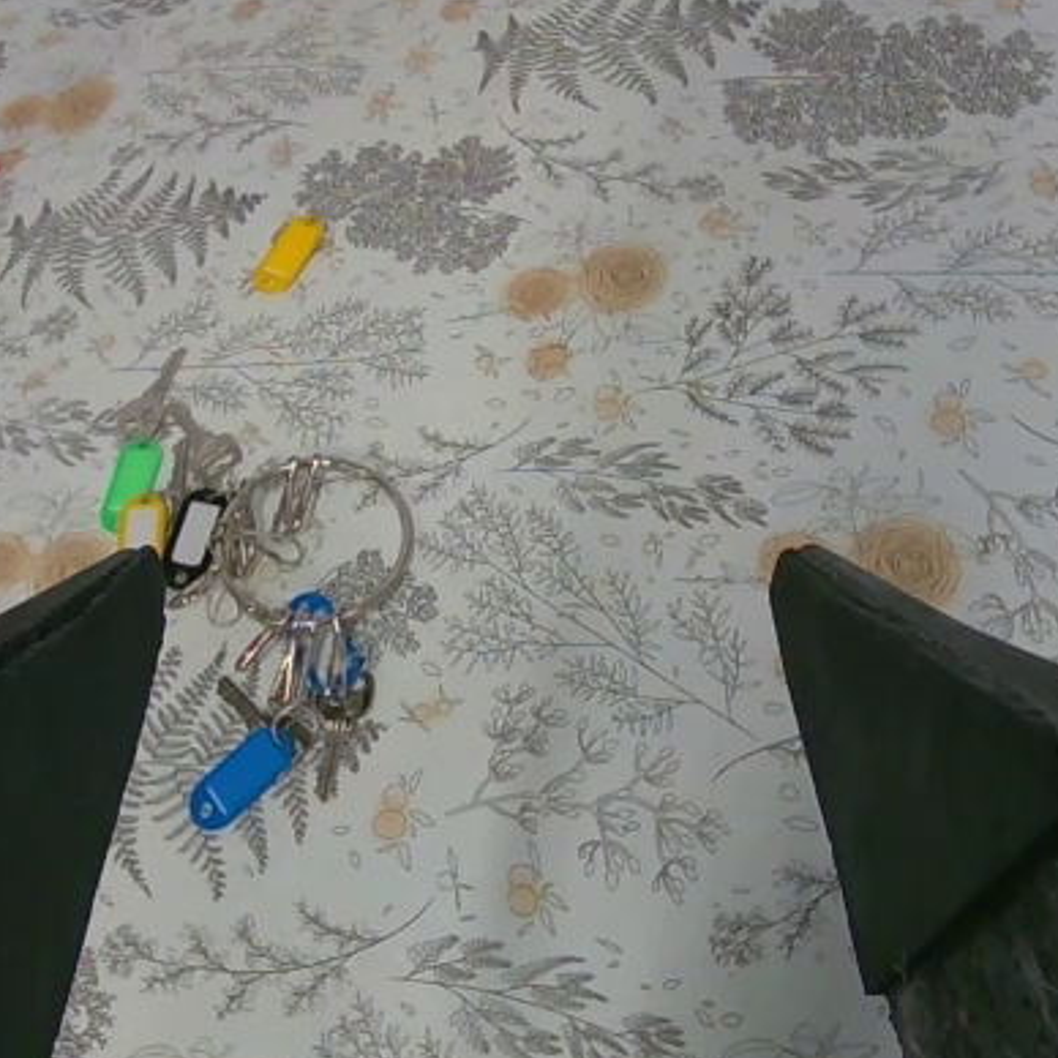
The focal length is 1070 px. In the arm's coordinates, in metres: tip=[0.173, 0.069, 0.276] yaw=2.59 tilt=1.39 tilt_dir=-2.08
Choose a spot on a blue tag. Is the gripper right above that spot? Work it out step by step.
Blue tag: pixel (252, 770)
Spot straight below the gripper: (648, 850)
Error right in the picture: about -0.153 m
Error up in the picture: about 0.034 m
Picture right, in the arm's axes = (cos(yaw), sin(yaw)) = (cos(2.59), sin(2.59)) = (-0.852, 0.524)
Picture up, in the arm's axes = (-sin(yaw), cos(yaw)) = (-0.524, -0.852)
Move = error right * picture right + error up * picture up = -0.153 * (-0.852, 0.524) + 0.034 * (-0.524, -0.852) = (0.113, -0.109) m
Target = tip + move = (0.173, 0.069) + (0.113, -0.109) = (0.286, -0.040) m
Distance to move = sqrt(0.113^2 + (-0.109)^2) = 0.157 m
Lined up (within 0.02 m)? 0.157 >= 0.02, so no
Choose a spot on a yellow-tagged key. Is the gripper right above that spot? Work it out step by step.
Yellow-tagged key: pixel (298, 238)
Spot straight below the gripper: (648, 850)
Error right in the picture: about -0.155 m
Error up in the picture: about 0.300 m
Picture right, in the arm's axes = (cos(yaw), sin(yaw)) = (cos(2.59), sin(2.59)) = (-0.852, 0.524)
Picture up, in the arm's axes = (-sin(yaw), cos(yaw)) = (-0.524, -0.852)
Move = error right * picture right + error up * picture up = -0.155 * (-0.852, 0.524) + 0.300 * (-0.524, -0.852) = (-0.025, -0.337) m
Target = tip + move = (0.173, 0.069) + (-0.025, -0.337) = (0.148, -0.268) m
Distance to move = sqrt((-0.025)^2 + (-0.337)^2) = 0.338 m
Lined up (within 0.02 m)? 0.338 >= 0.02, so no
